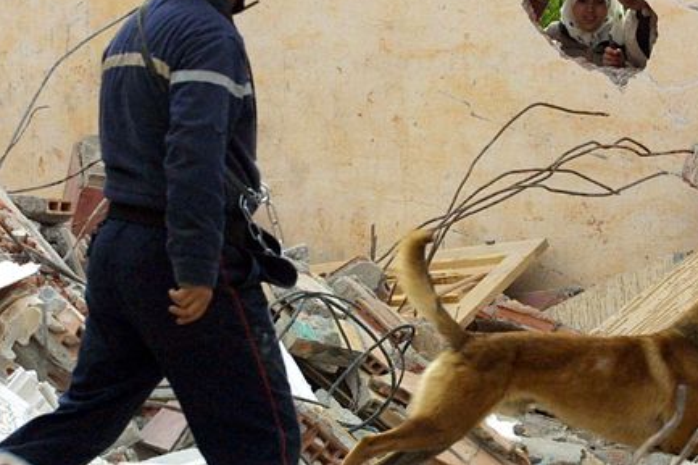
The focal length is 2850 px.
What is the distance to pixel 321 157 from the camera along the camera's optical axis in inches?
693

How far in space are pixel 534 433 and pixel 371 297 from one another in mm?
1399

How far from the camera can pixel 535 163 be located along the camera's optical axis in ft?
55.1

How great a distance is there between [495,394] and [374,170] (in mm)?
7316

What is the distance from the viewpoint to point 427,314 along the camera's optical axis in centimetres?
1004

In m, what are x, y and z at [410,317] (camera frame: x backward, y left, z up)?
(-14.82, -0.32, -0.44)

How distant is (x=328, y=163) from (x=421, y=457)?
7202 millimetres

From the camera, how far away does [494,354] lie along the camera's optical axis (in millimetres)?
10213

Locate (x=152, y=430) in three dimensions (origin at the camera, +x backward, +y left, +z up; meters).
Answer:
(-10.59, 0.73, -0.73)

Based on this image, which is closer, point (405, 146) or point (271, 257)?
point (271, 257)

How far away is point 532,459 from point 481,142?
17.8 feet

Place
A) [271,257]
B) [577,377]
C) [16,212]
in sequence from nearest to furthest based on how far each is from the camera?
1. [271,257]
2. [577,377]
3. [16,212]

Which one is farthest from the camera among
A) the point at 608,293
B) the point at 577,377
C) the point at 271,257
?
the point at 608,293

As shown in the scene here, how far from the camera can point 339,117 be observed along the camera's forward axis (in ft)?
57.7

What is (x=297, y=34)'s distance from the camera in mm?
17568

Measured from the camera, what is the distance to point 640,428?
1120cm

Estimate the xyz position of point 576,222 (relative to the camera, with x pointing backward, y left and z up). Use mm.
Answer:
(-16849, -1346, 62)

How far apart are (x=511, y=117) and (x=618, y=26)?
1.09 metres

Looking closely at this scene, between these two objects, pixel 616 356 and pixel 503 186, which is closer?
pixel 616 356

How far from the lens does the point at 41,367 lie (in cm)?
1081

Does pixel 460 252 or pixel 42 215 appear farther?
pixel 460 252

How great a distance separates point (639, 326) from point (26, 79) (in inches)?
229

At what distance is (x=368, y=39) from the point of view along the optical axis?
17389mm
